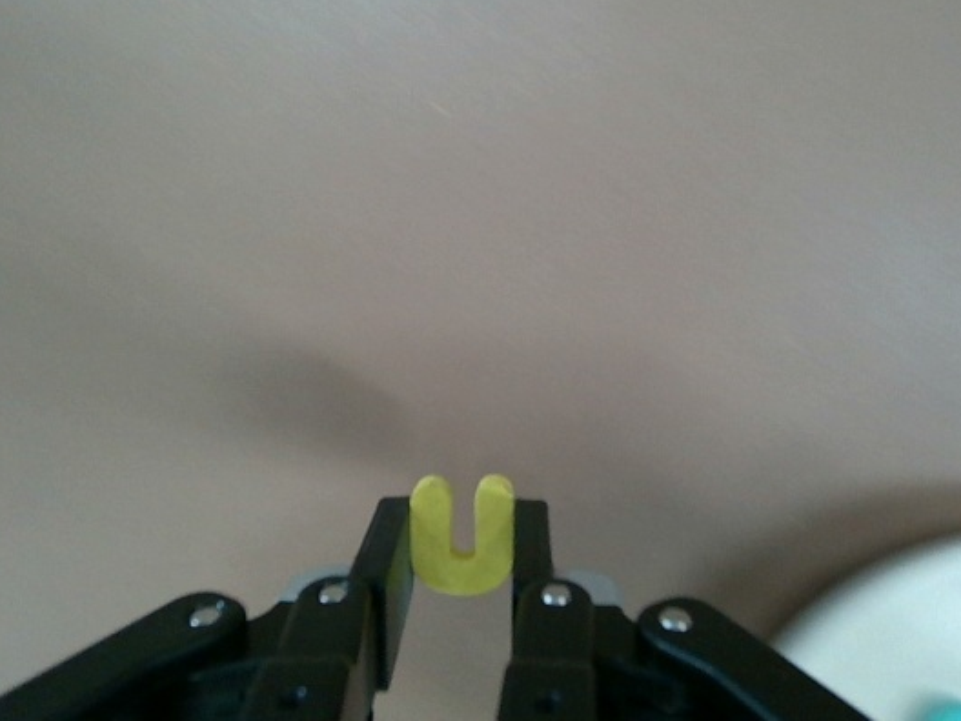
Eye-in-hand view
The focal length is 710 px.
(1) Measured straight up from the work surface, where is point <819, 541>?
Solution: 0 cm.
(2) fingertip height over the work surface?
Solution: 5 cm.
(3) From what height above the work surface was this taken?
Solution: 21 cm.
